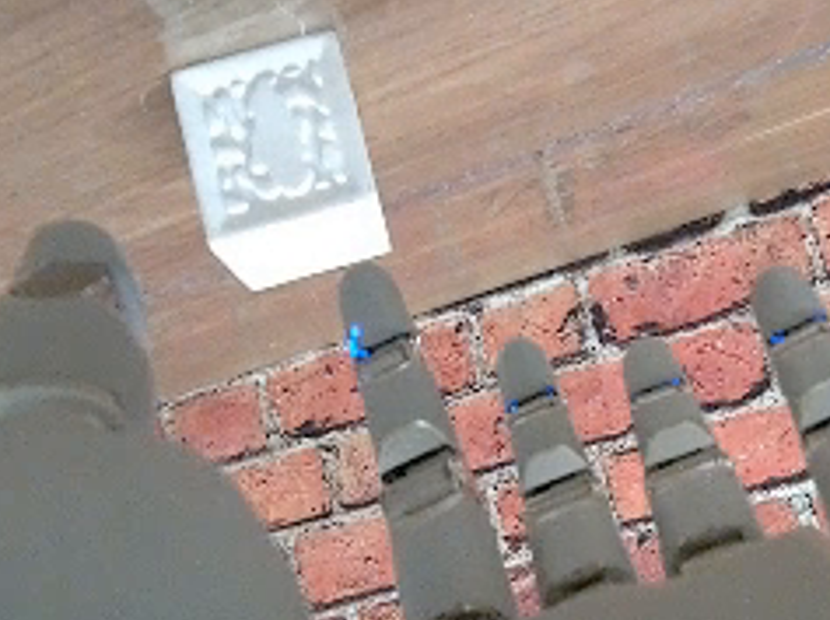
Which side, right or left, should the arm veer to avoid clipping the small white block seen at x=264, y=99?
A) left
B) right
B
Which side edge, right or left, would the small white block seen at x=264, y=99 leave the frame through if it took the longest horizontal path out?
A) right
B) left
A
